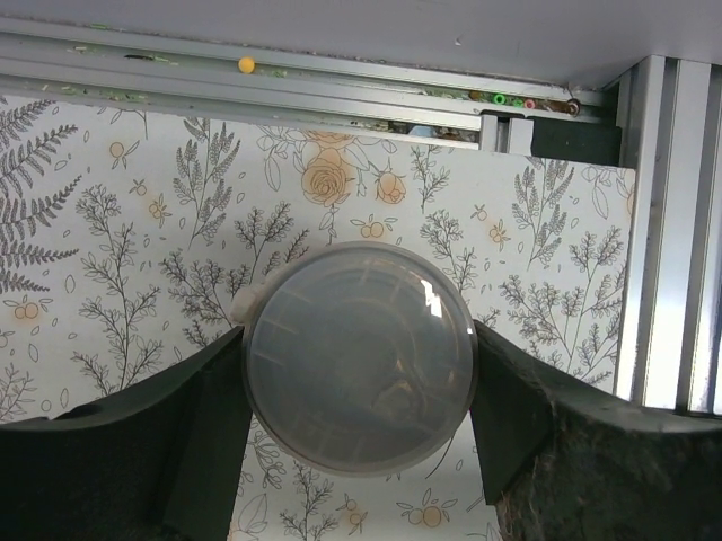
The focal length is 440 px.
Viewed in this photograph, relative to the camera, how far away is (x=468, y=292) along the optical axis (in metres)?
0.27

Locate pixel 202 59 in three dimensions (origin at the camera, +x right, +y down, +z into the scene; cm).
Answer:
(-11.2, -15.0, 30.3)

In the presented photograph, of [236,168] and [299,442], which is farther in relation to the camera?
[236,168]

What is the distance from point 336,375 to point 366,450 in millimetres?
23

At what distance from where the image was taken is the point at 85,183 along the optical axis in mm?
255

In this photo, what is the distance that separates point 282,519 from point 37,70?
0.32 meters

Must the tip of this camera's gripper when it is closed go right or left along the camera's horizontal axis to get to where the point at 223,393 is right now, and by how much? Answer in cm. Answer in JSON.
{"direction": "left", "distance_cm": 3.4}

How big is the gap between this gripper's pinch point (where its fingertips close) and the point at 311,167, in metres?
0.14

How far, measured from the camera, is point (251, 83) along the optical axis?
29.0cm

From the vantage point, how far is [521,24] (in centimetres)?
25.1

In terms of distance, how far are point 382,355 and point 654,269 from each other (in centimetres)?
23.3

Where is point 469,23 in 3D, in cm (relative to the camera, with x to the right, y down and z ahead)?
(6.1, -14.8, 25.5)

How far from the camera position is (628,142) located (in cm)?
28.0

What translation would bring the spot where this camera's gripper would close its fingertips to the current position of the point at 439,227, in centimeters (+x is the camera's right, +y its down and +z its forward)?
(4.5, -4.8, 11.6)

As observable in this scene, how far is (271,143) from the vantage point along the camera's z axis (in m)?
0.26

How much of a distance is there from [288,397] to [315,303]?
2.7cm

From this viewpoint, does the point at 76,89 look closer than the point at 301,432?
No

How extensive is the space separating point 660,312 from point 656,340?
0.02m

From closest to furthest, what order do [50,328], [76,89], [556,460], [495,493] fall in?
[556,460] < [495,493] < [50,328] < [76,89]

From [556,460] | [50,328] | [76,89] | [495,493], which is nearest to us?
[556,460]

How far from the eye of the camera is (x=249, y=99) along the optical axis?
11.16 inches

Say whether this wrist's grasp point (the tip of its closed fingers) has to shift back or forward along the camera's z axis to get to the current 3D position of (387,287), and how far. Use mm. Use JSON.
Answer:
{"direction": "back", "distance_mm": 31}

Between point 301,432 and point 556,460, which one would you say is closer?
point 556,460

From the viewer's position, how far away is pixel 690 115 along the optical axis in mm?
271

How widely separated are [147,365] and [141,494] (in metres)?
0.21

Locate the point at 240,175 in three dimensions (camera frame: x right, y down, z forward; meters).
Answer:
(-0.073, -0.059, 0.259)

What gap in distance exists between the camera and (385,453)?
0.12 meters
